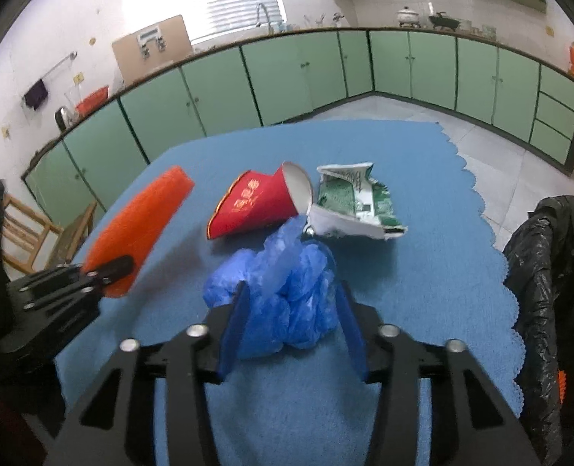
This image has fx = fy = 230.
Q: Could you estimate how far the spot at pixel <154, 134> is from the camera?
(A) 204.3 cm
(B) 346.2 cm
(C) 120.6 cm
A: (C) 120.6 cm
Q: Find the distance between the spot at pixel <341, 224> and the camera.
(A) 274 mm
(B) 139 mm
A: (B) 139 mm
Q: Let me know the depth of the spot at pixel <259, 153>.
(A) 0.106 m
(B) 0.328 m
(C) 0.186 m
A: (B) 0.328 m
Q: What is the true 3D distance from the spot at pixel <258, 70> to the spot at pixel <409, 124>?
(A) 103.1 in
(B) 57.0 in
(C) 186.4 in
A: (B) 57.0 in
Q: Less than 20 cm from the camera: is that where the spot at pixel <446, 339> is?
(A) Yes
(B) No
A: (A) Yes
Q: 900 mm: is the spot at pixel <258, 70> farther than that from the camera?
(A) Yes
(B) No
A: (A) Yes
